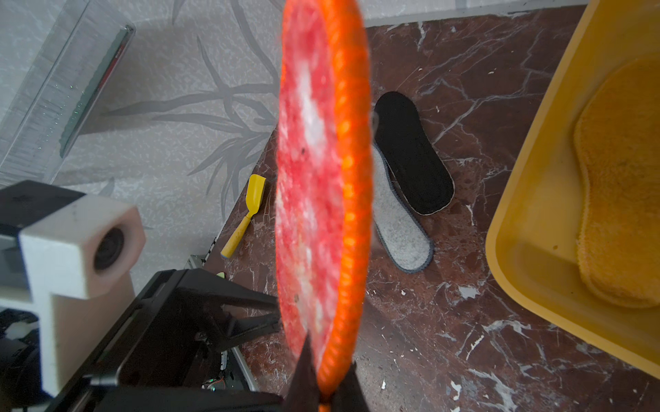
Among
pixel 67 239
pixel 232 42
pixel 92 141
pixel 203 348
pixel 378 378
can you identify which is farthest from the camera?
pixel 232 42

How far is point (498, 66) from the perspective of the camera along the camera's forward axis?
0.333 m

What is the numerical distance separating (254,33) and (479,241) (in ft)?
2.140

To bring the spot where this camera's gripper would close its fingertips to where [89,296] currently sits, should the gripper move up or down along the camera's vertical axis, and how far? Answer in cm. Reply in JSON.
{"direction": "up", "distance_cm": 1.8}

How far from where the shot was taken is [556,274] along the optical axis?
234mm

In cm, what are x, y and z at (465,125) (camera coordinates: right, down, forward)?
(21.0, -11.1, 33.7)

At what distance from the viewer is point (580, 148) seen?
24.2 centimetres

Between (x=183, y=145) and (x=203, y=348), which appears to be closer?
(x=203, y=348)

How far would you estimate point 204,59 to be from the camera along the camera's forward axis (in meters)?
0.542

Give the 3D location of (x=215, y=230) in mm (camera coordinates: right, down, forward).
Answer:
(-330, 67, 720)

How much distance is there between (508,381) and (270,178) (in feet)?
1.721

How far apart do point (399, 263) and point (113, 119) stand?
24.34 inches

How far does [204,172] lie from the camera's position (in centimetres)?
63.7

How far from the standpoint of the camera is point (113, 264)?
0.101 meters

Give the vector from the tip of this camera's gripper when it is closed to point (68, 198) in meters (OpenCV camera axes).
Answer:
(-0.105, -0.054, 0.000)

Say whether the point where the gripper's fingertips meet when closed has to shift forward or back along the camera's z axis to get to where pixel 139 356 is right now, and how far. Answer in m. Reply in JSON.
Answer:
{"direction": "forward", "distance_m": 0.025}

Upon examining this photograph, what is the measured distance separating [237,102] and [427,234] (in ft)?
1.852

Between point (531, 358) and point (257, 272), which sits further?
point (257, 272)

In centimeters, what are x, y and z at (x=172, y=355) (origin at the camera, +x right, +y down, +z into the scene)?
(-9.3, 8.6, 14.4)

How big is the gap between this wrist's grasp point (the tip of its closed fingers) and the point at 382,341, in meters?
0.271

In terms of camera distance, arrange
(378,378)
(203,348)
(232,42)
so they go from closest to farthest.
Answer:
(203,348)
(378,378)
(232,42)

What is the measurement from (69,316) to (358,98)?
0.140m

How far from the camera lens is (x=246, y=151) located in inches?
27.10

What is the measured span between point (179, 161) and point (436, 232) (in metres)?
0.602

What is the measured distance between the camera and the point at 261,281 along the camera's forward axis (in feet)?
1.624

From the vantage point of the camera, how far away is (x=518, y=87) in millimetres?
311

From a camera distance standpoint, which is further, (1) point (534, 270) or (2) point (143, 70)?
(2) point (143, 70)
